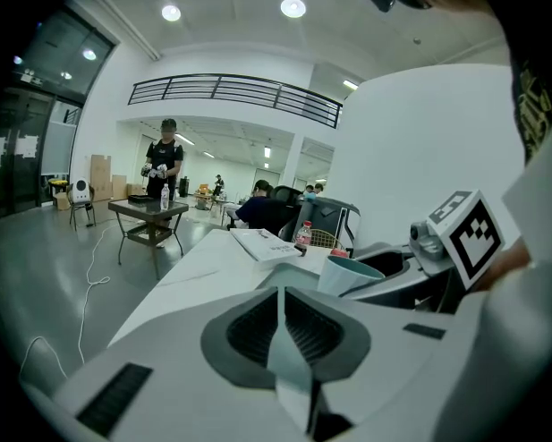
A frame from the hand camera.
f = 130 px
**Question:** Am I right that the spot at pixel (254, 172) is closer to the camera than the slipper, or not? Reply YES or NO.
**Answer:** Not in the image

